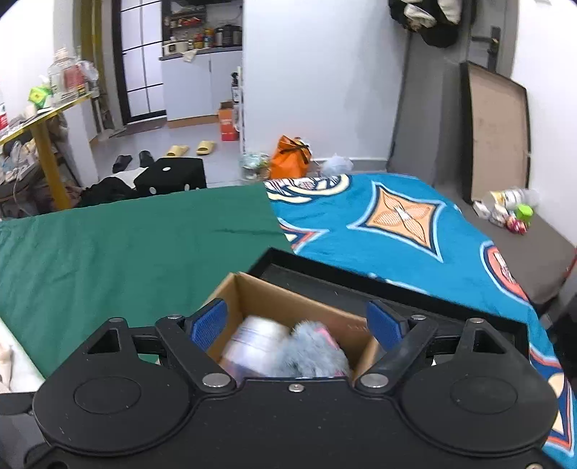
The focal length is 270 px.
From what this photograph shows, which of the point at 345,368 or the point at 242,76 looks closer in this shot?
the point at 345,368

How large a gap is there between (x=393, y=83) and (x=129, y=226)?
1549 millimetres

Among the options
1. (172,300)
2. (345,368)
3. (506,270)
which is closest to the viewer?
(345,368)

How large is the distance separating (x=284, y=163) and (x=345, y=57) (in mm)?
702

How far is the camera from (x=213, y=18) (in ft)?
6.628

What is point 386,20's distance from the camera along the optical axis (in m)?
1.063

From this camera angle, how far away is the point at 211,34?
2.056m

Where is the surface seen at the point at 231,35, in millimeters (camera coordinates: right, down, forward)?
(-640, -2004, 2052)

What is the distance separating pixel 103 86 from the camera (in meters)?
2.111

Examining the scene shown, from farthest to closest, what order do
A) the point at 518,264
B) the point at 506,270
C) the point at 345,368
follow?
the point at 518,264
the point at 506,270
the point at 345,368

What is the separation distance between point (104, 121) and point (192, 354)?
11.312 ft

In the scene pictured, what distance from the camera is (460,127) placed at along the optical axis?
599 millimetres

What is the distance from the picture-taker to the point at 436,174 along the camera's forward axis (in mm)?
662

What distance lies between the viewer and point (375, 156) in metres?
1.658

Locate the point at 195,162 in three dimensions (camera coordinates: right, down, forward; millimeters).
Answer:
(-487, -370, 1213)

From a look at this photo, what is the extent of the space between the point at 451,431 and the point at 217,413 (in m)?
0.047

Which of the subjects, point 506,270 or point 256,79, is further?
point 256,79

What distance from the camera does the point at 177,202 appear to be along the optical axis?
0.544m

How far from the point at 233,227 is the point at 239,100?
1362 millimetres

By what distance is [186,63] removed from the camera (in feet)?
6.463

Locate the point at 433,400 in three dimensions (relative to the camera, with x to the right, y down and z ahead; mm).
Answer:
(30, 35, 45)

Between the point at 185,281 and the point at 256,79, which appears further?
the point at 256,79

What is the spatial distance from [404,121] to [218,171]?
1.192 metres
